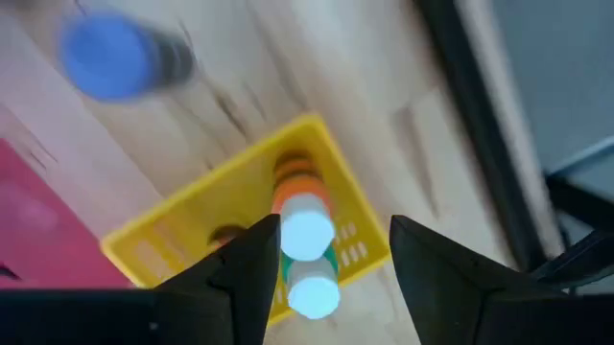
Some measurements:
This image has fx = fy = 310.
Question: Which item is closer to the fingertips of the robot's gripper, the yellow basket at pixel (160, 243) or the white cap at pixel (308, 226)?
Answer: the white cap

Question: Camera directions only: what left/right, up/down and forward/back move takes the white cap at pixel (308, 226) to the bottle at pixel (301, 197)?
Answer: left: 3 millimetres, up: 12 millimetres, forward: 11 millimetres

